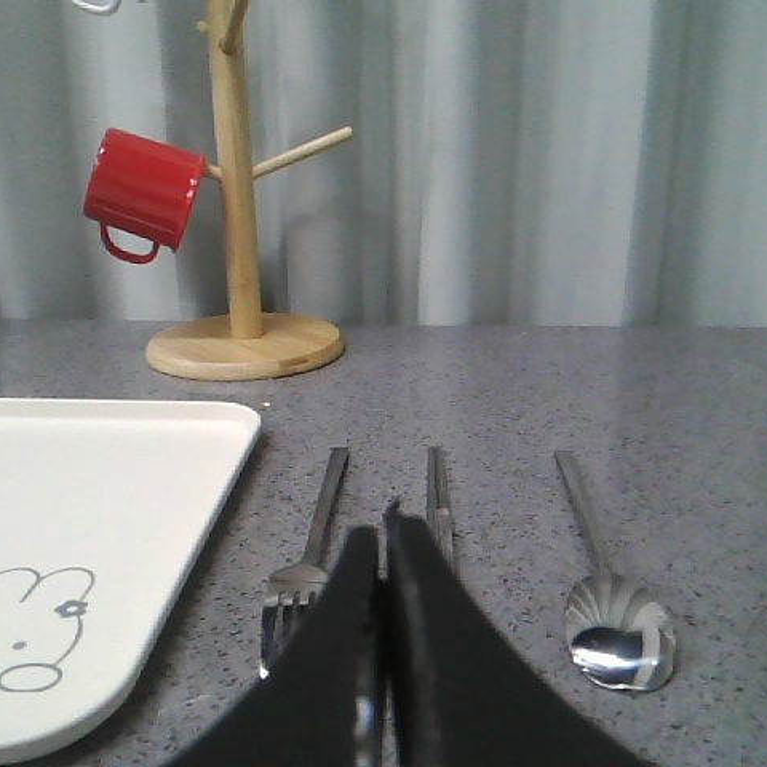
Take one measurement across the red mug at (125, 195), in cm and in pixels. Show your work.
True size ~ 6.8 cm
Endpoints: (89, 183), (189, 216)
Size in the image = sqrt((189 - 89)**2 + (216 - 183)**2) = 105 px
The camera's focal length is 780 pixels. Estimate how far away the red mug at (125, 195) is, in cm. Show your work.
Depth = focal length * true size / size in the image = 780 * 6.8 / 105 = 50.5 cm
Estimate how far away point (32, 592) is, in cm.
30.9
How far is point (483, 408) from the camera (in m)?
0.50
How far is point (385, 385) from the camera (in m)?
0.54
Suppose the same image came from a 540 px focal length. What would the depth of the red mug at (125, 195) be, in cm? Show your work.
Depth = focal length * true size / size in the image = 540 * 6.8 / 105 = 35.0 cm
